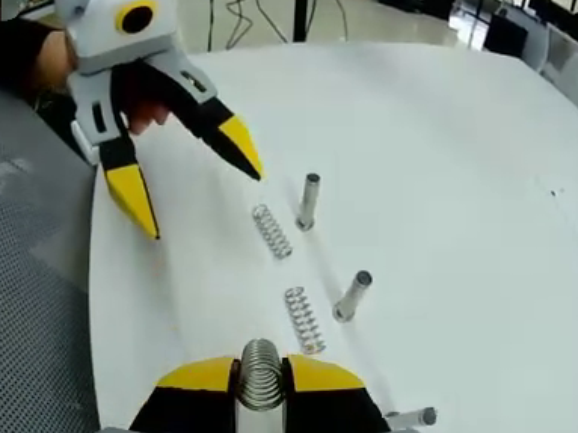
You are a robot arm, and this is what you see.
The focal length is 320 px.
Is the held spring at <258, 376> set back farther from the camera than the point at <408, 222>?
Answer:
no
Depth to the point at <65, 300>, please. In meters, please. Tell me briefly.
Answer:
Roughly 0.225 meters.
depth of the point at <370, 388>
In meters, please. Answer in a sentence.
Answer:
That's 0.202 meters.
